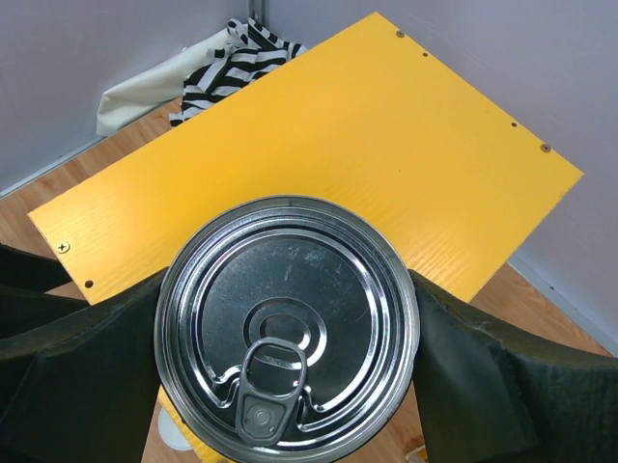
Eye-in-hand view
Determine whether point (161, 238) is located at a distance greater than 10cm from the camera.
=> yep
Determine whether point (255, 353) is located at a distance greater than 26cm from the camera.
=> nope
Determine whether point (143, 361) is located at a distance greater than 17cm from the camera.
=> nope
